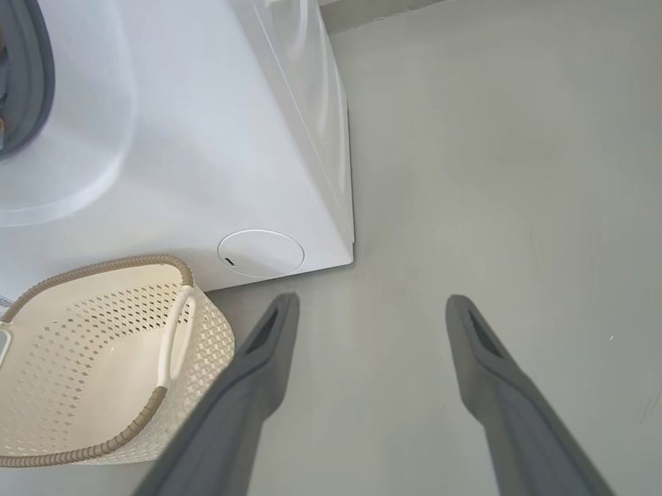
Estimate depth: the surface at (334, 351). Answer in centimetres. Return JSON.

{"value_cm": 44.4}

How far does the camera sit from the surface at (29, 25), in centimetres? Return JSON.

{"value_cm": 26.8}

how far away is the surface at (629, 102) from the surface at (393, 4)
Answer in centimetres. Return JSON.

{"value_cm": 57.9}

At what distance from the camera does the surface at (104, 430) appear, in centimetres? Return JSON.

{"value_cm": 49.1}

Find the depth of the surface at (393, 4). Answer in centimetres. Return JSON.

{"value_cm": 85.3}

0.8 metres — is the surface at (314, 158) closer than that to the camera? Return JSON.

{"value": true}

